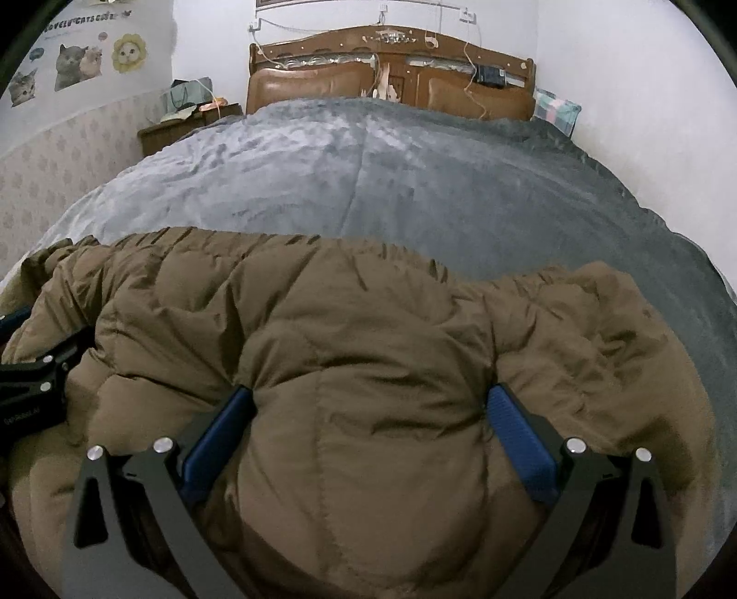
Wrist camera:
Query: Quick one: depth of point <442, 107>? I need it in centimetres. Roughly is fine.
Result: 123 cm.
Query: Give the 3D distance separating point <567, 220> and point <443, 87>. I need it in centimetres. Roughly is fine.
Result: 136 cm.
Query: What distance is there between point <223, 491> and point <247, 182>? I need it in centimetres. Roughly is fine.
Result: 41 cm.
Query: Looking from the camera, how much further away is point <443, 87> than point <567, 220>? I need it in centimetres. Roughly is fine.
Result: 83 cm.
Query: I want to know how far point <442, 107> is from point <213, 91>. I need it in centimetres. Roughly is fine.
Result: 156 cm.
